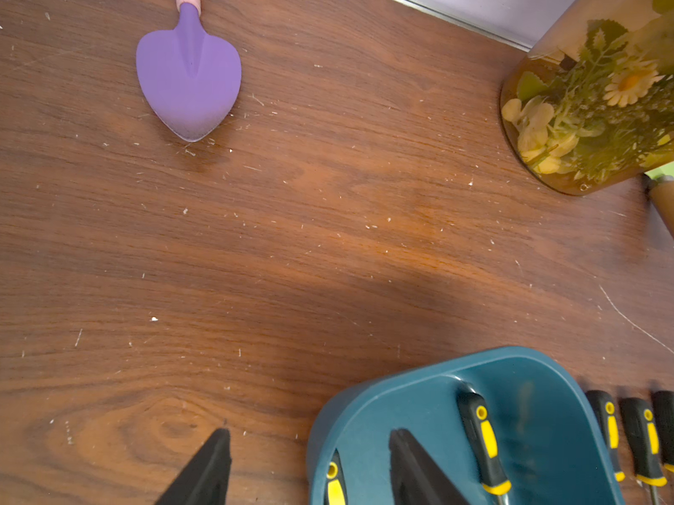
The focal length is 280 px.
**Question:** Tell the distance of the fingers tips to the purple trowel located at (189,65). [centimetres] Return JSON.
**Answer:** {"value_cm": 24.4}

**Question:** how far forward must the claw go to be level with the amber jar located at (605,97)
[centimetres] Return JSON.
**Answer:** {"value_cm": 18.5}

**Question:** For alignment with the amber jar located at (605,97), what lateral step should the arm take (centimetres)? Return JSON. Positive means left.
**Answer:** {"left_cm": -22.4}

